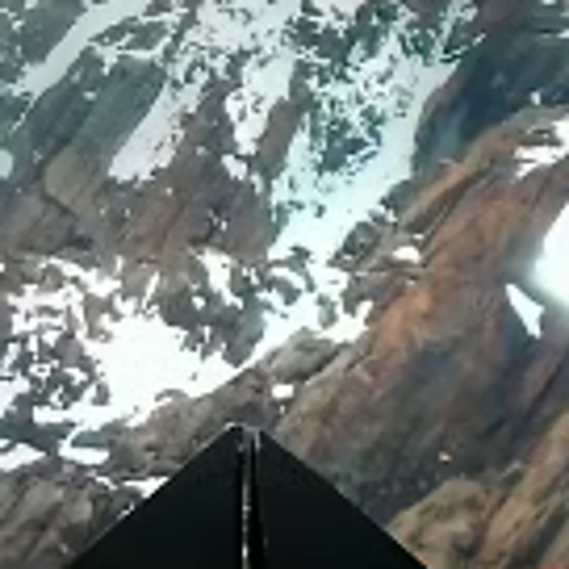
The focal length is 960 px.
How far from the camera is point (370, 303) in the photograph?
0.458 m

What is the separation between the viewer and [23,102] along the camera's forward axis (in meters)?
0.528

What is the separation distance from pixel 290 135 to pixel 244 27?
7.3 centimetres

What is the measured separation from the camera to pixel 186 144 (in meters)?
0.504

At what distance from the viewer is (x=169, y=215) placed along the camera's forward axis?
0.489m

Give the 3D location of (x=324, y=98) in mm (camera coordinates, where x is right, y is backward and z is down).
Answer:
(20, -503, -96)

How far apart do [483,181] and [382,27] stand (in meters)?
0.104

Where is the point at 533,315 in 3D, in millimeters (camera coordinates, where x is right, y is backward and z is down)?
(114, -445, 15)

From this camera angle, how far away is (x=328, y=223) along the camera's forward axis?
1.562 feet

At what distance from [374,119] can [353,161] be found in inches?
1.00

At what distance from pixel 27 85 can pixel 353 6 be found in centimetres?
18.3

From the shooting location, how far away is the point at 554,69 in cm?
49.1

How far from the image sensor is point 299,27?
0.521m

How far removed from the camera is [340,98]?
0.502 meters

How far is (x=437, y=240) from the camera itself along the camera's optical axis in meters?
0.465

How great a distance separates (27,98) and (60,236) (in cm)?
9.0

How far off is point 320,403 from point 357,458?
0.101 feet

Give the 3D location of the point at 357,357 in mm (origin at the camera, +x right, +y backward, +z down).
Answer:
(34, -448, 34)
